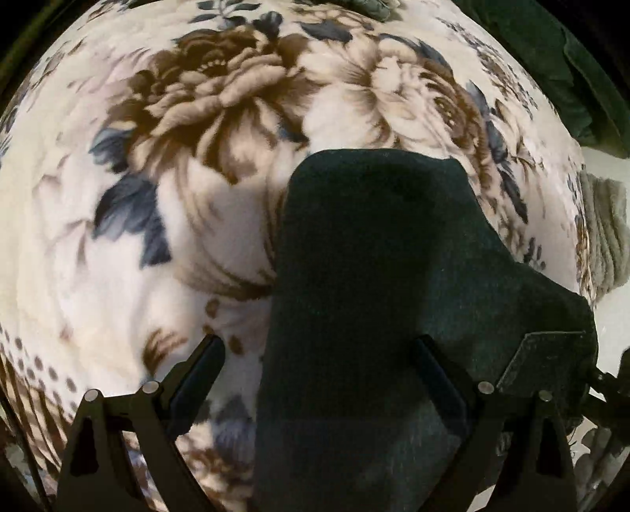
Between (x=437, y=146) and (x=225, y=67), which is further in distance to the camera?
(x=437, y=146)

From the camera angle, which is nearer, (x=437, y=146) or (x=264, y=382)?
(x=264, y=382)

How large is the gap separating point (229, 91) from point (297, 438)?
19.8 cm

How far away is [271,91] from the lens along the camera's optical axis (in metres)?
0.119

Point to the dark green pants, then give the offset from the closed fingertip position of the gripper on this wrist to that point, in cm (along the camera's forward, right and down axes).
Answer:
(374, 295), offset (-1.3, 2.8, -2.0)

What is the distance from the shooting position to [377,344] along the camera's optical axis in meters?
0.113

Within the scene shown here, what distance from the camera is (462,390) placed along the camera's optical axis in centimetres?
6.5

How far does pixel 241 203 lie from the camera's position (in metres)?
0.115

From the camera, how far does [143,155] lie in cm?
9.8

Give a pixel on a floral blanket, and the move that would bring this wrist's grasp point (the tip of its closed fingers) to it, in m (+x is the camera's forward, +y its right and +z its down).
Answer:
[197, 158], offset (-0.022, -0.064, -0.093)

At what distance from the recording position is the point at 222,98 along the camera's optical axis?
0.111m

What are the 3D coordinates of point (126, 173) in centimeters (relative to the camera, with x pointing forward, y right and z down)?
(9.7, -10.8, -5.2)

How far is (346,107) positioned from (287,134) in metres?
0.045

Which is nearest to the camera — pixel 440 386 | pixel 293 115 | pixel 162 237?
pixel 440 386

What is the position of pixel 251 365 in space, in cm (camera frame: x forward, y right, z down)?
(10.9, -3.3, 4.9)

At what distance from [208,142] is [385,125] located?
0.361ft

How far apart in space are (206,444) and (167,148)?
6.55 inches

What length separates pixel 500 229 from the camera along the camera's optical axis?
15.9 centimetres

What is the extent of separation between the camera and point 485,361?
123 millimetres
